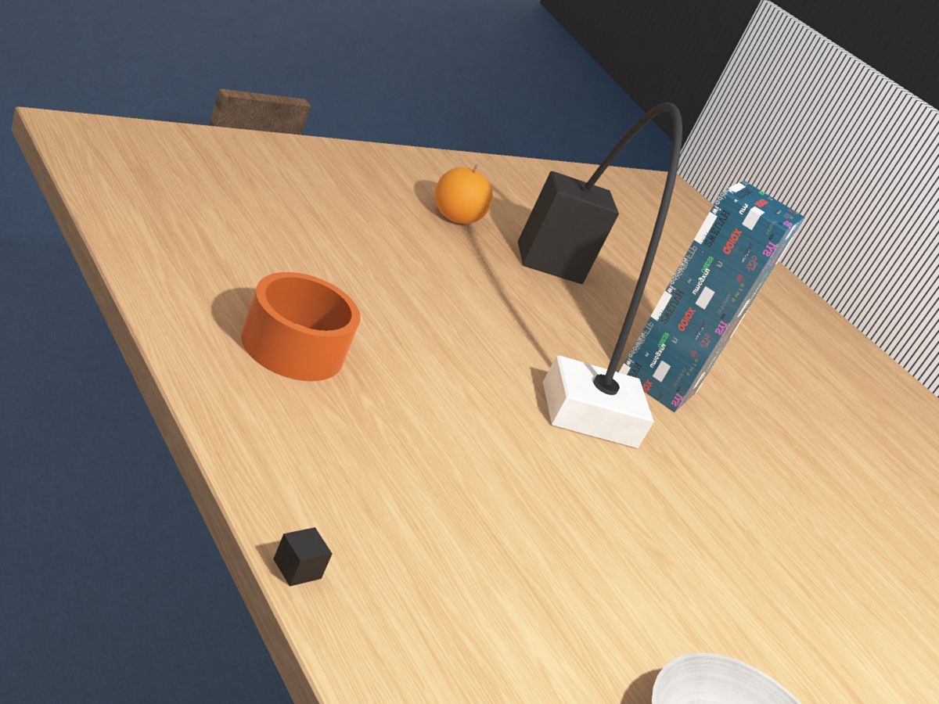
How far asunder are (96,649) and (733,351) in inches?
41.49

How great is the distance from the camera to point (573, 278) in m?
1.266

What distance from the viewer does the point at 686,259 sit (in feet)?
3.472

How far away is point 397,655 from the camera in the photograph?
718mm

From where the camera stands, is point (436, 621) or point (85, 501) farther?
point (85, 501)

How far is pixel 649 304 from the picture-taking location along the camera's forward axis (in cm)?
129.9

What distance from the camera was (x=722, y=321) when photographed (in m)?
1.057

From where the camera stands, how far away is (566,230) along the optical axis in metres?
1.229

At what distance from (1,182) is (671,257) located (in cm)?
179.8

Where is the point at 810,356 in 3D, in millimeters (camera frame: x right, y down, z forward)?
(423, 5, 1355)

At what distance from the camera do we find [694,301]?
1.067 meters

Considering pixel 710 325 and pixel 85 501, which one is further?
pixel 85 501

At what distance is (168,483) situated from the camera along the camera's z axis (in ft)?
6.530

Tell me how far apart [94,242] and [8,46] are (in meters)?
2.523

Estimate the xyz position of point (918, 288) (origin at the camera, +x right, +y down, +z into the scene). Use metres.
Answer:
(0.583, -0.083, 1.418)

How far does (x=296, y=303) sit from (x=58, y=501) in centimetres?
108.4

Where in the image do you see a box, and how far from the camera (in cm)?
(710, 292), 105.5 cm

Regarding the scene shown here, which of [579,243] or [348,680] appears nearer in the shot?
[348,680]
